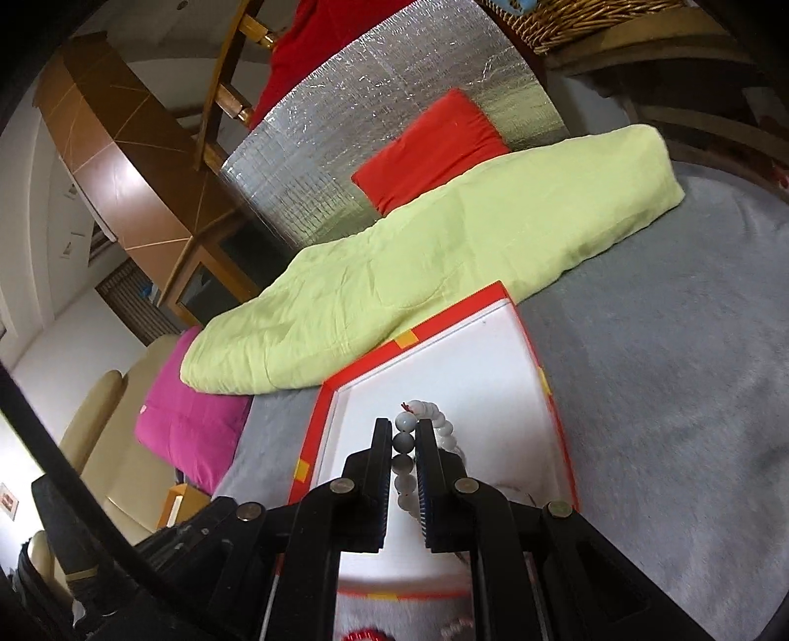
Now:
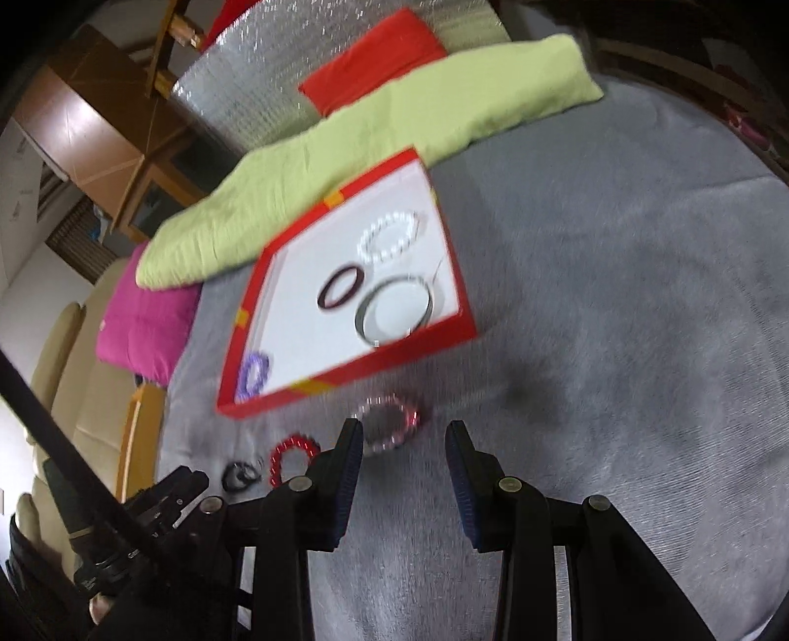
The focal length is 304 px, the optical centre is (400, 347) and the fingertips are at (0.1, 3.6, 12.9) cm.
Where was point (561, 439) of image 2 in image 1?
out of view
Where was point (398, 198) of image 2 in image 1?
[485, 347]
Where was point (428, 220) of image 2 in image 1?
[528, 392]
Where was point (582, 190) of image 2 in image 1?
[695, 355]
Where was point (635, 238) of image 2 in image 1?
[748, 421]
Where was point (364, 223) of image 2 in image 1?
[442, 370]
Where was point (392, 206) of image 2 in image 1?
[478, 356]
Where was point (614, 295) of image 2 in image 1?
[723, 505]
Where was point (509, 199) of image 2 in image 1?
[623, 372]
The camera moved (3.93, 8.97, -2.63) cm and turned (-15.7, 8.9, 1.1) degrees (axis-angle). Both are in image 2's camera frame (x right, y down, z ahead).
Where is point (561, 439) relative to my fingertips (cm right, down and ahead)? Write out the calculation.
Match in image 1: out of view, so can't triangulate
Depth by eye ≈ 12.9 cm
Right of the camera ≈ 7.9 cm
Down from the camera ≈ 4.5 cm
From the fingertips = (right, down, depth) - fingertips = (7.9, 4.5, 12.9) - (0.1, 3.6, 12.9) = (7.8, 0.9, 0.0) cm
Is that point where the fingertips would close? no
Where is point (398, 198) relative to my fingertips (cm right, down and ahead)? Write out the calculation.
Match in image 1: (485, 347)
Lens distortion: too large to triangulate
Depth by eye ≈ 30.2 cm
Right of the camera ≈ -0.1 cm
Down from the camera ≈ -16.2 cm
From the fingertips = (right, down, depth) - fingertips = (-0.1, -16.2, 30.2) - (0.1, 3.6, 12.9) = (-0.2, -19.8, 17.3) cm
Is that point where the fingertips would close? no
